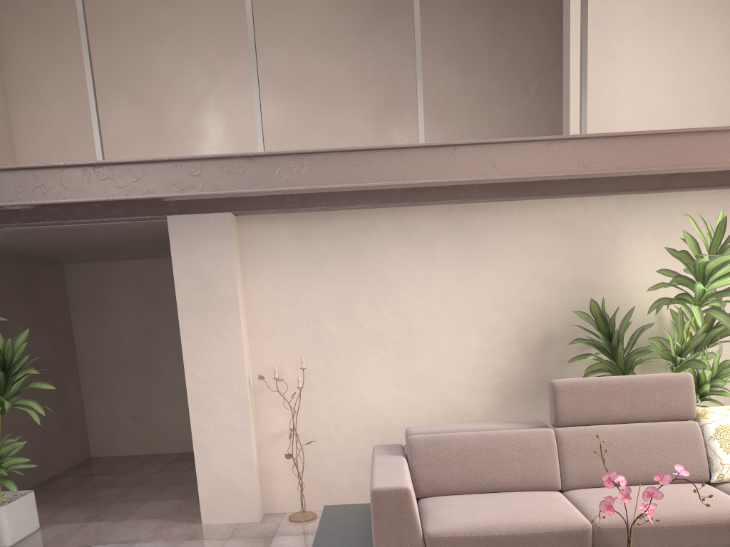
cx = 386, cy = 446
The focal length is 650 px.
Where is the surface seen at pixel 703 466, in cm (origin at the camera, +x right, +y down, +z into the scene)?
(168, 11, 342)

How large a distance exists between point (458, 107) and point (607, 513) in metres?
4.98

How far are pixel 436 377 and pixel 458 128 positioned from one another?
2765mm

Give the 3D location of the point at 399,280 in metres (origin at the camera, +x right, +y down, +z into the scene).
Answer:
(0.08, -1.10, 4.30)

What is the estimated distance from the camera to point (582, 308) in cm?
434

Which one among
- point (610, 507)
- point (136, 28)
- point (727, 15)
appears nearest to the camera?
point (610, 507)

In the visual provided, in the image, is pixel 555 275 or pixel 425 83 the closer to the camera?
pixel 555 275

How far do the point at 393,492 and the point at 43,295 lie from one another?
494cm

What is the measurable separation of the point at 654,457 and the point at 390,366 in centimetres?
181

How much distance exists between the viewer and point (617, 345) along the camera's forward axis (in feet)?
13.1

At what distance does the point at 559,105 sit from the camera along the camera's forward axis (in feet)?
18.9

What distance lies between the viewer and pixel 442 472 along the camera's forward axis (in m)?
3.43

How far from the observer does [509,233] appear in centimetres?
424

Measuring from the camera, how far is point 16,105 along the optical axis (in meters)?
5.74

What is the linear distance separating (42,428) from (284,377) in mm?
2997

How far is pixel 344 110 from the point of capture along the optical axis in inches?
227

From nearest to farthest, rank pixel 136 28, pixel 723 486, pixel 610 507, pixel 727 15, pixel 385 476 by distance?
pixel 610 507 → pixel 385 476 → pixel 723 486 → pixel 727 15 → pixel 136 28

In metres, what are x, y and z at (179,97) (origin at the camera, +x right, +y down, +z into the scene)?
(-1.84, -3.10, 5.73)

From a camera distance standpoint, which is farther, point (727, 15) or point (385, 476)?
point (727, 15)

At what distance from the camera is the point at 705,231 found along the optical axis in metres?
4.25

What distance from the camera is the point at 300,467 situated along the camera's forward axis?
4.55m

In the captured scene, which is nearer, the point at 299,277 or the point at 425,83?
the point at 299,277

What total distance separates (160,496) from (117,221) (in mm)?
2149
